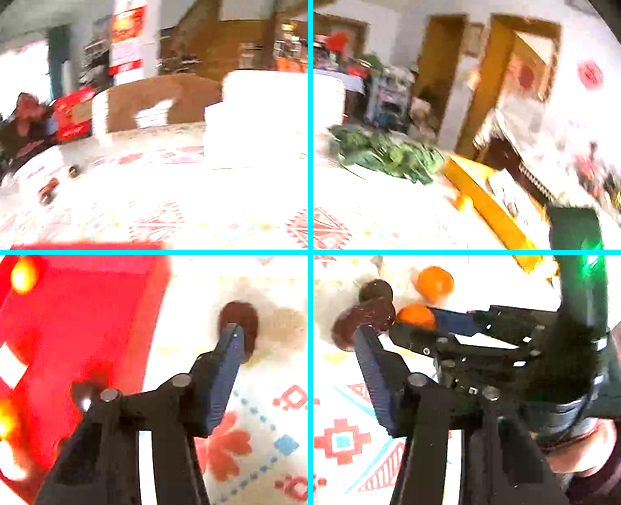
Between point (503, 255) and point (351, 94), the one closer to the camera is point (503, 255).
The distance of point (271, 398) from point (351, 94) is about 3.385 meters.
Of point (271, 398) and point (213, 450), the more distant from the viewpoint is point (271, 398).
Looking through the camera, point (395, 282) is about 0.238 meters away.
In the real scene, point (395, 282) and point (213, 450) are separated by 0.207 meters, point to point.
